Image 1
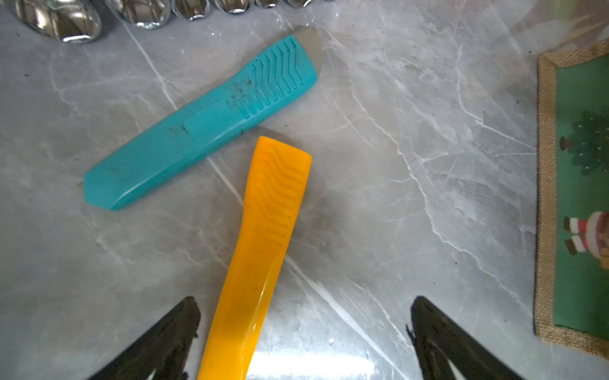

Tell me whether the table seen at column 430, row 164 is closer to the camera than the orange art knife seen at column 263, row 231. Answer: No
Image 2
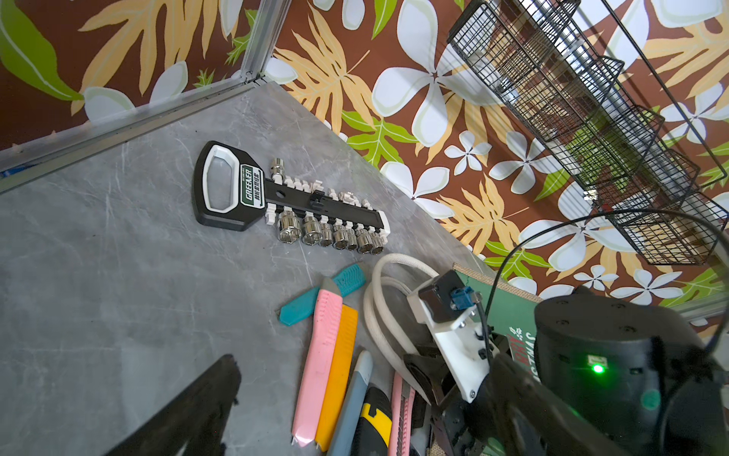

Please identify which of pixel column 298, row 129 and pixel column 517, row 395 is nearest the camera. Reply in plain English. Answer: That's pixel column 517, row 395.
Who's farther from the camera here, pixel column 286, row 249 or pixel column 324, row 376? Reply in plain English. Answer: Pixel column 286, row 249 is further away.
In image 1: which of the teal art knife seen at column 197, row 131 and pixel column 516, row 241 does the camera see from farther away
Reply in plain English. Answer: That's pixel column 516, row 241.
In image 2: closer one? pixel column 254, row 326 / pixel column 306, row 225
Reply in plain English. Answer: Pixel column 254, row 326 is closer.
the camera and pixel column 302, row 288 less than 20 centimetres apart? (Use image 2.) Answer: No
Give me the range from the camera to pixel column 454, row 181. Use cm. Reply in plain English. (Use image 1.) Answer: It's 17.7 centimetres away.
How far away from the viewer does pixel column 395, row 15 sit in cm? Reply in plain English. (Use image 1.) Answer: Approximately 17.8 centimetres.
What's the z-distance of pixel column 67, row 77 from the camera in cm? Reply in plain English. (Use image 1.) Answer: About 11.4 centimetres.
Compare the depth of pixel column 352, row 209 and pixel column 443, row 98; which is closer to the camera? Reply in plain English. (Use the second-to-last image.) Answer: Going with pixel column 352, row 209.
